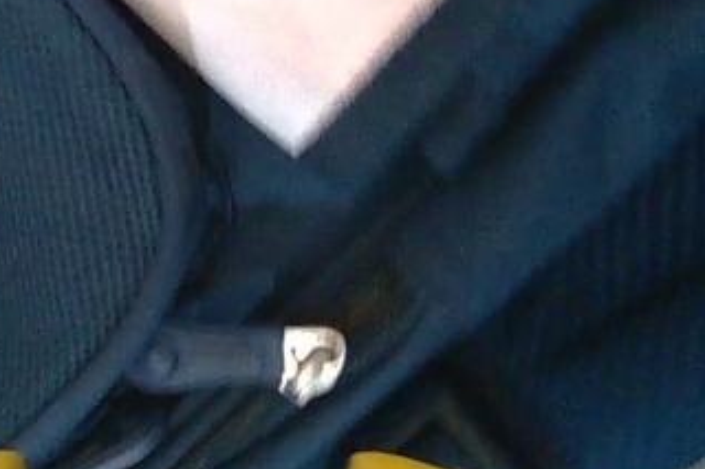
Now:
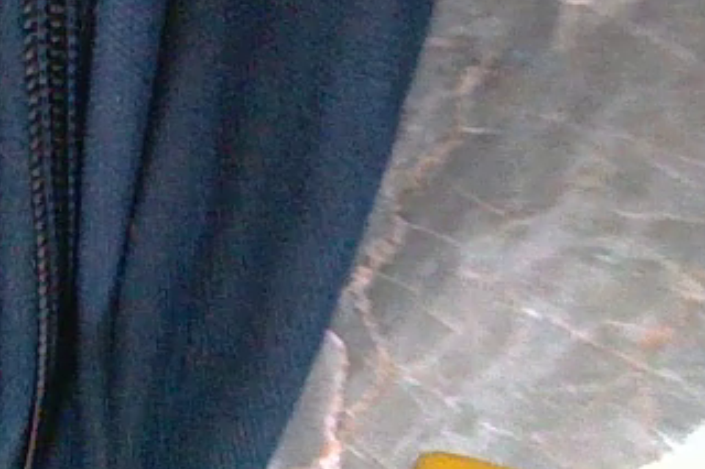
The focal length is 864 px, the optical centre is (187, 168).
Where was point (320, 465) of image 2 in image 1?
out of view
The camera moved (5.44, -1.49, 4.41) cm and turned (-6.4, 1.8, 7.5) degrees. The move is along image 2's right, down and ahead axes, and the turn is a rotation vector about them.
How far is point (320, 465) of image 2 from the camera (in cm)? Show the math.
Match in image 1: out of view, so can't triangulate
Depth by eye ≈ 17.8 cm
